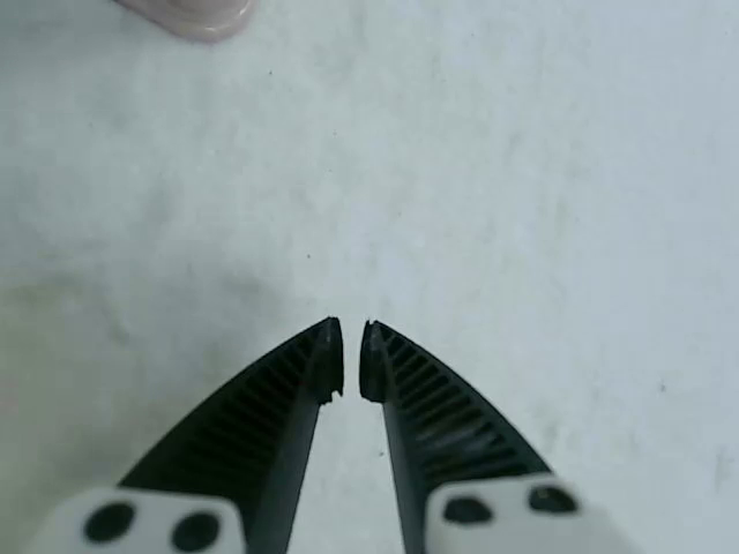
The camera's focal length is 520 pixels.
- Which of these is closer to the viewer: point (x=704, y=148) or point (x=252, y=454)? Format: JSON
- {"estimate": "point (x=252, y=454)"}
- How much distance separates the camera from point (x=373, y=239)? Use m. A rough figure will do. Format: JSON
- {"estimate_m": 0.21}
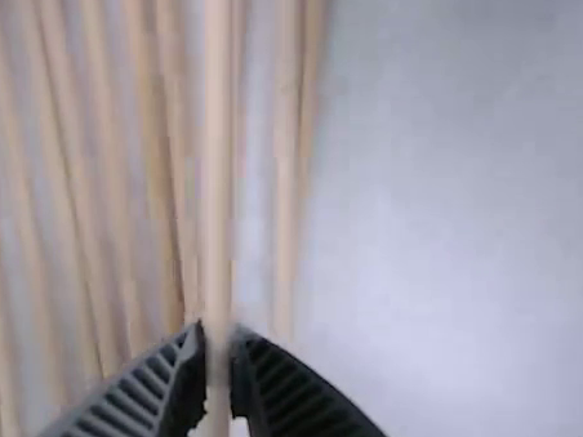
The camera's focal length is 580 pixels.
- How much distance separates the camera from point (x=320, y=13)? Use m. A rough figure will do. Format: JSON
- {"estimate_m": 0.14}
